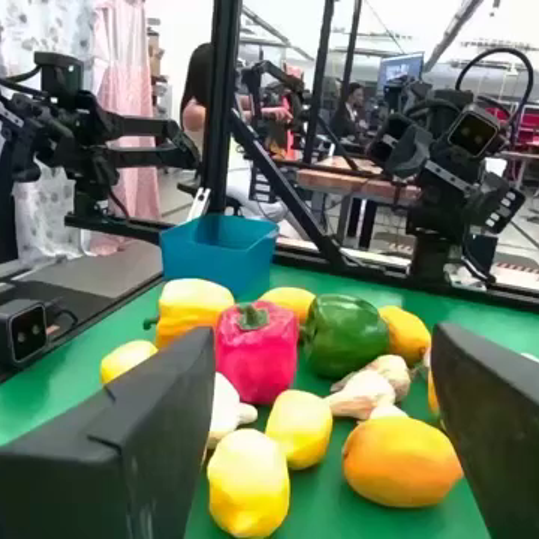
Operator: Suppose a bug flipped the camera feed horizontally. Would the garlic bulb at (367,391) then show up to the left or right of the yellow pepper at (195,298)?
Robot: left
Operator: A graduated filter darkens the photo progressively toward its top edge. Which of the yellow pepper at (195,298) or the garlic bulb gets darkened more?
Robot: the yellow pepper
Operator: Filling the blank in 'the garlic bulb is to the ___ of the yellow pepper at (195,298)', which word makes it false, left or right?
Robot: left
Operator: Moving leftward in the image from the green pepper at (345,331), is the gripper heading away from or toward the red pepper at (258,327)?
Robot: toward
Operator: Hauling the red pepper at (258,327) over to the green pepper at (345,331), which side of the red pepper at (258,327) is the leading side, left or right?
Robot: right
